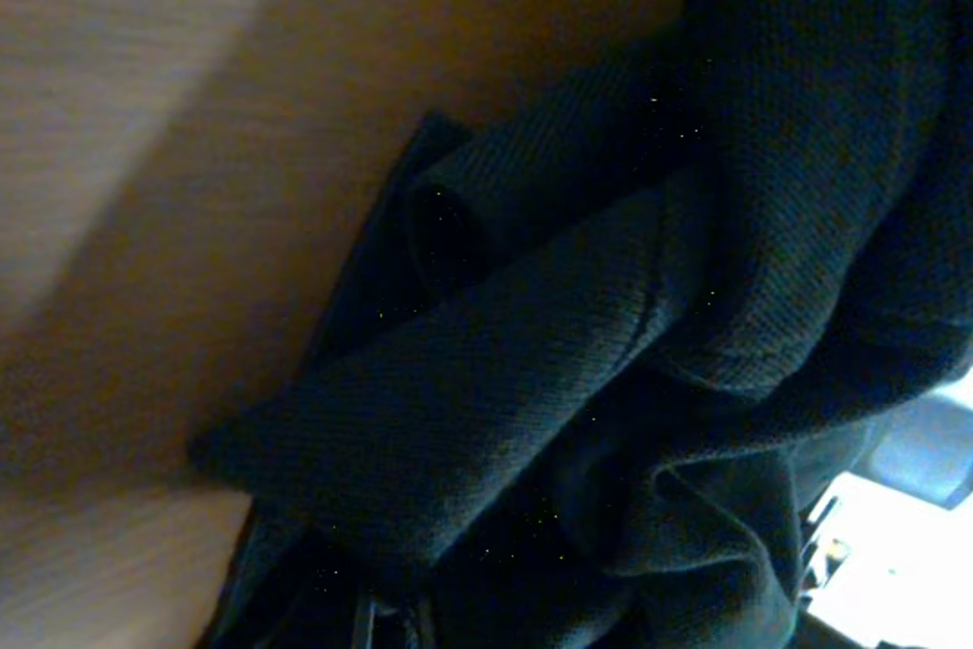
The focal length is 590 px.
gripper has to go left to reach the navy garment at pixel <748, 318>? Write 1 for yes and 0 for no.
0

